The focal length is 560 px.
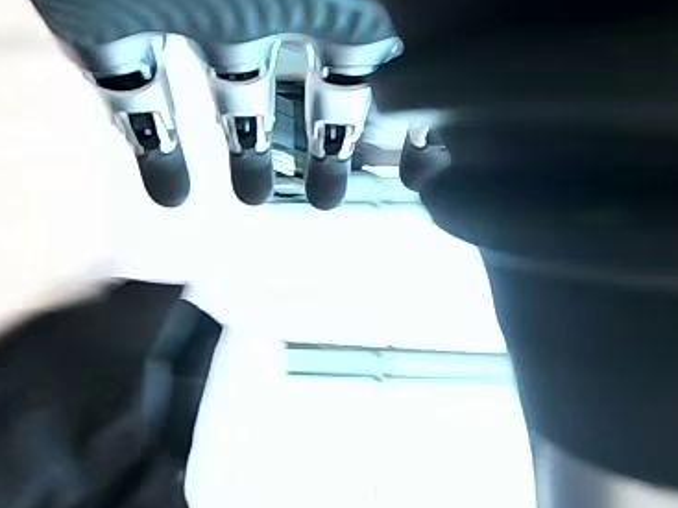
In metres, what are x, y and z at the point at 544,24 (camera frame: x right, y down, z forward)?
(0.019, -0.022, 0.056)

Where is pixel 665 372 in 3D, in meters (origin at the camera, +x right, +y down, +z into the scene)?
(0.035, 0.013, 0.066)

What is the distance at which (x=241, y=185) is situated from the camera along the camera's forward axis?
0.169 meters

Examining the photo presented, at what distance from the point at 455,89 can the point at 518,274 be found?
24mm

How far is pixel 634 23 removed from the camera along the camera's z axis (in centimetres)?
5.3

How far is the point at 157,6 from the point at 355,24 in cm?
3.0

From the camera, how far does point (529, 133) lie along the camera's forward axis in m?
0.063

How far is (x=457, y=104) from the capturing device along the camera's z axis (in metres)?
0.064

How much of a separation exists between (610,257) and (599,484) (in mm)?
31

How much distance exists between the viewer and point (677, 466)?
0.069m

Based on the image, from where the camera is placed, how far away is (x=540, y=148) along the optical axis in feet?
0.209

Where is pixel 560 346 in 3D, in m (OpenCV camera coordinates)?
(0.026, 0.011, 0.071)

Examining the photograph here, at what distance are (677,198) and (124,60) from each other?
0.089 m

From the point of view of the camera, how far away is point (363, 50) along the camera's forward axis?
0.319ft

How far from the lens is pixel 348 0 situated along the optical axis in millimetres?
77

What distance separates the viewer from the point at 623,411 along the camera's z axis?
0.070m
